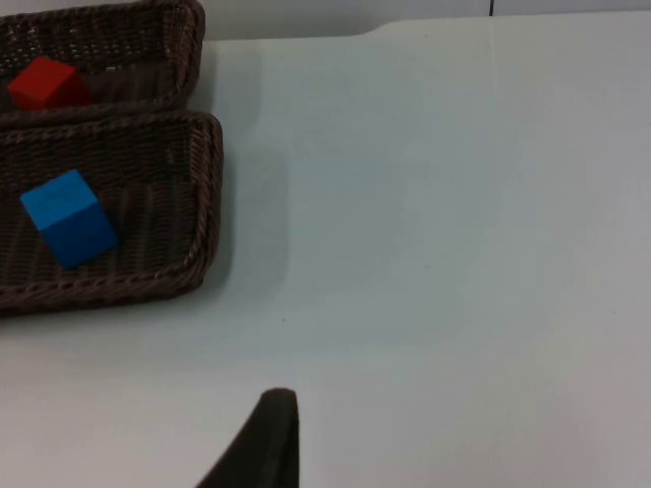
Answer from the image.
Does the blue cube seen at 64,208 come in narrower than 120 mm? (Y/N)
Y.

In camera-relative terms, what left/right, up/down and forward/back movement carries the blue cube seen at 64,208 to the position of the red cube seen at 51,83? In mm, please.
left: 58, then up: 128, then forward: 109

